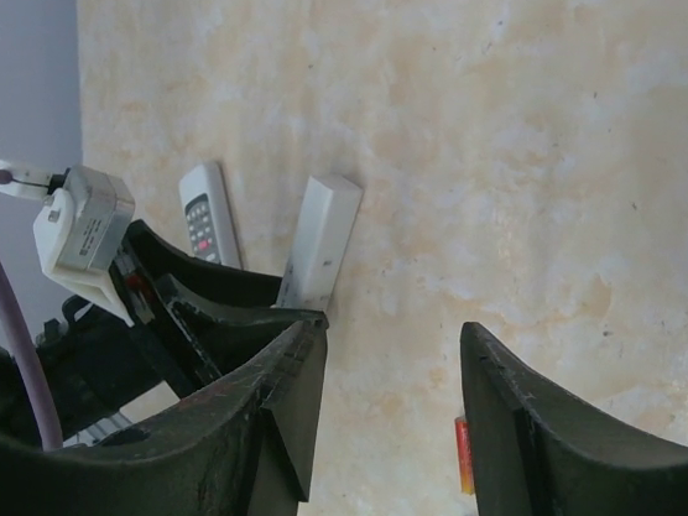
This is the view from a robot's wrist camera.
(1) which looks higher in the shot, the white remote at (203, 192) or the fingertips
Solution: The white remote at (203, 192)
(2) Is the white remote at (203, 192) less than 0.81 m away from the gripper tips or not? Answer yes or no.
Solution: Yes
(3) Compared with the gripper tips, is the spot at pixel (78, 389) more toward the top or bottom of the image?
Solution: Bottom
